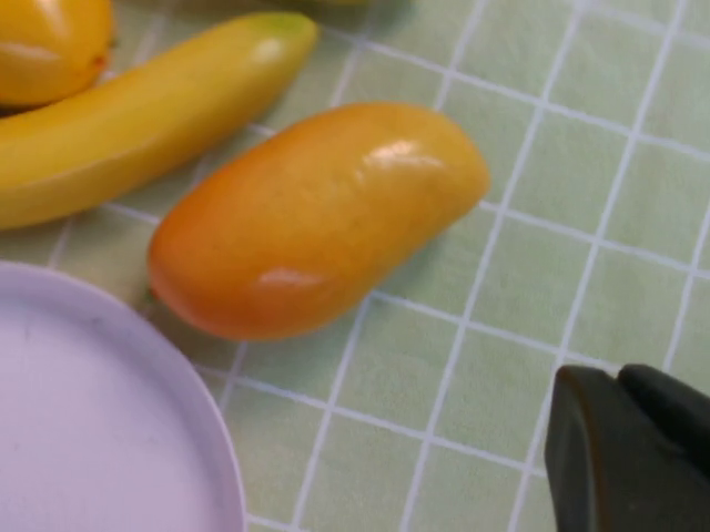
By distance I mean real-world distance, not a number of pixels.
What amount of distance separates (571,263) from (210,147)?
0.492 feet

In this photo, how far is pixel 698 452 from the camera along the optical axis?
8.1 cm

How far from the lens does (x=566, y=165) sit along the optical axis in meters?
0.273

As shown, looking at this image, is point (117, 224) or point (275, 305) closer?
point (275, 305)

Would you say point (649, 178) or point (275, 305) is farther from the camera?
point (649, 178)

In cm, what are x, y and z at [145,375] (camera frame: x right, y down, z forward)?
(-7.8, 3.8, 25.6)

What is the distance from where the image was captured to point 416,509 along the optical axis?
25.8cm

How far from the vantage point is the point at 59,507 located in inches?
10.03

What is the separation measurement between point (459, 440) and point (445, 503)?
2.4 cm

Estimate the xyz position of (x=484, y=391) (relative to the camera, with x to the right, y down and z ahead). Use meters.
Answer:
(0.052, 0.046, 0.262)

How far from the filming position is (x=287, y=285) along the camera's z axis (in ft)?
0.713

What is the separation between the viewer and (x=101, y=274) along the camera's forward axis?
26.7cm

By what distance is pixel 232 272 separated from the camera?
0.215 meters

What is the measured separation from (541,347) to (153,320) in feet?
0.503

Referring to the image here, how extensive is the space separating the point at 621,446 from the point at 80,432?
225 mm

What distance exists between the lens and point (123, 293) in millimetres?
266

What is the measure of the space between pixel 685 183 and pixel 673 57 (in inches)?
2.09

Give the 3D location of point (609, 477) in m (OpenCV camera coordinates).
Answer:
(0.029, 0.022, 0.075)

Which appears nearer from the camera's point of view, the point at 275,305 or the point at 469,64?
the point at 275,305

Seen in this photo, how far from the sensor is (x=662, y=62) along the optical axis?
0.908 feet

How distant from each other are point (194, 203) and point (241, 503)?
0.115 meters
